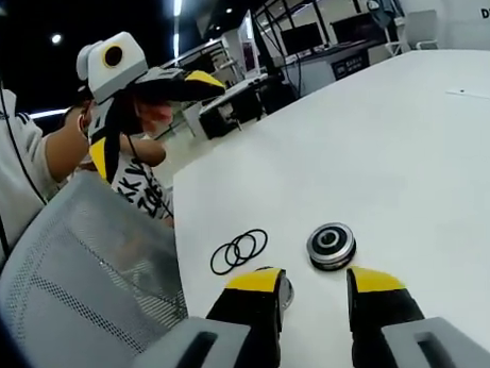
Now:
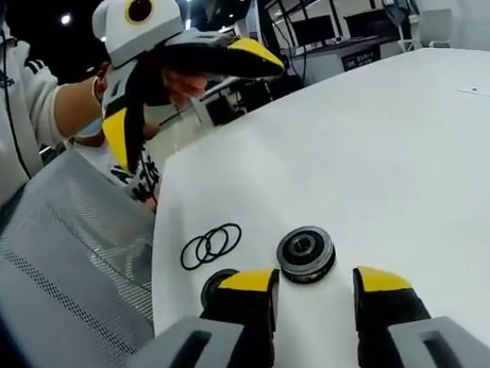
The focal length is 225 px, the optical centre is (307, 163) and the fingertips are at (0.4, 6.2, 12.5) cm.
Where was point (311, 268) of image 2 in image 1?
[337, 257]
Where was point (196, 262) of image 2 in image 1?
[227, 267]
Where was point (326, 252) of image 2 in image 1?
[349, 244]
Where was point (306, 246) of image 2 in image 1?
[332, 239]
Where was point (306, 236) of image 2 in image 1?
[331, 231]
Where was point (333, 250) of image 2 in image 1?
[354, 242]
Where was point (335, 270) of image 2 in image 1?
[356, 258]
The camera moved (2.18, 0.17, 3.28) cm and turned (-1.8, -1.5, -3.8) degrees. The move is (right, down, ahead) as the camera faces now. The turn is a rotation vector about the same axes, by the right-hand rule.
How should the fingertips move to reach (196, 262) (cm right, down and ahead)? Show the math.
In image 1: (227, 267)
Lens distortion: too large to triangulate
Depth by eye: about 19.0 cm
Right of the camera: about -11.2 cm
Down from the camera: about 9.9 cm
From the fingertips = (right, down, depth) - fingertips = (-11.2, 9.9, 19.0) - (0.4, 6.2, 12.5) = (-11.6, 3.7, 6.5) cm
If I closed now, would that point be between the fingertips? no
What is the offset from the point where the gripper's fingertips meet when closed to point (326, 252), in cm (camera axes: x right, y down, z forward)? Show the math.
In image 1: (349, 244)
Lens distortion: small
Without the rotation = (349, 244) rotated by (1.8, 1.5, 3.8) degrees = (349, 239)
Parallax in x = 349 - 326 = 23 px
Pixels from centre = 349 - 307 = 42 px
Depth = (focal length * move right - pixels from centre * move ahead) / parallax = (225 * 2.18 - 42 * 3.28) / 23 = (490.5 - 137.76) / 23 = 352.74 / 23 = 15.3 cm
Right of the camera: about 1.4 cm
Down from the camera: about 6.4 cm
From the fingertips = (right, down, depth) - fingertips = (1.4, 6.4, 15.3) - (0.4, 6.2, 12.5) = (1.0, 0.2, 2.8) cm
If I closed now, would that point be between the fingertips? no
